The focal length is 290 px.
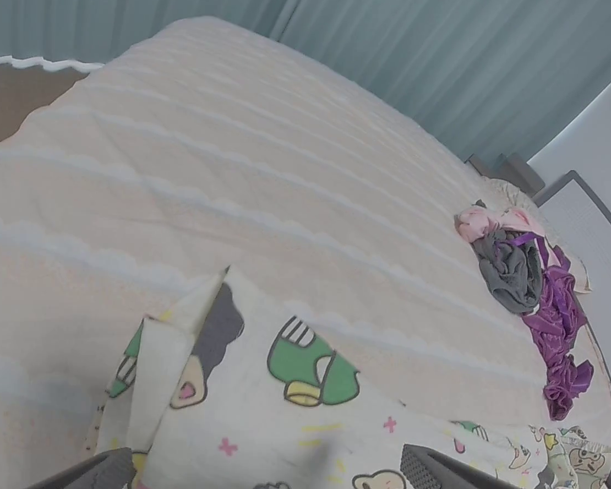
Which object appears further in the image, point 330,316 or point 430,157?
point 430,157

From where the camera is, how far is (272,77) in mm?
535

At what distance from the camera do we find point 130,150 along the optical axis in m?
0.203

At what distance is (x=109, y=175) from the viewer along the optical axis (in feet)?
0.577

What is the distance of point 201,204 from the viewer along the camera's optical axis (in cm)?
19.9

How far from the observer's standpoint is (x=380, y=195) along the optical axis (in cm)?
38.2

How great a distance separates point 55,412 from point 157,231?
117 mm

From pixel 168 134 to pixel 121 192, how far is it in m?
0.096

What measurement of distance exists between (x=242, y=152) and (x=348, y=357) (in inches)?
8.35

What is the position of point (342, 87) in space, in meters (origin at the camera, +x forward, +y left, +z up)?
(0.823, -0.114, 0.464)

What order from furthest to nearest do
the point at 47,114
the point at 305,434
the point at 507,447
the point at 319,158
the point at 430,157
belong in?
the point at 430,157 > the point at 319,158 > the point at 47,114 > the point at 507,447 > the point at 305,434

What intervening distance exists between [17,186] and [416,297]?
0.336m

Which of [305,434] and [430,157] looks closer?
[305,434]

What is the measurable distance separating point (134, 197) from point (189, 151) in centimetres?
8.2

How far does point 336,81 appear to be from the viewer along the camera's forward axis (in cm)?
85.2

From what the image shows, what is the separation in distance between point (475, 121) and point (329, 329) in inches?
73.88

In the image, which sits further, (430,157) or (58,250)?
(430,157)

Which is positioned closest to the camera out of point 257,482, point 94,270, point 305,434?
point 257,482

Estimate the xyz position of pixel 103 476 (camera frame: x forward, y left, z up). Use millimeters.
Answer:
(52, 58, -65)

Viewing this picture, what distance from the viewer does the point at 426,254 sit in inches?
13.53

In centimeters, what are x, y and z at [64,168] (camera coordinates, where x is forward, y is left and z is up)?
(16.0, 16.4, 6.3)

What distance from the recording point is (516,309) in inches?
16.17

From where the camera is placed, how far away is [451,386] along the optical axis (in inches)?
8.34
